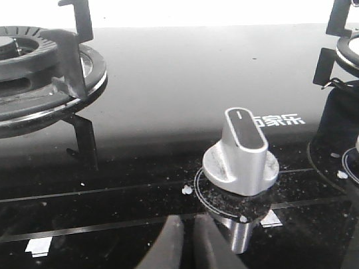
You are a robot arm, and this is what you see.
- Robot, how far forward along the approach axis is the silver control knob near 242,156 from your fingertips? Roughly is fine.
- It's 5 centimetres.
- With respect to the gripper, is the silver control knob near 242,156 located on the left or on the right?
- Going by the photo, right.
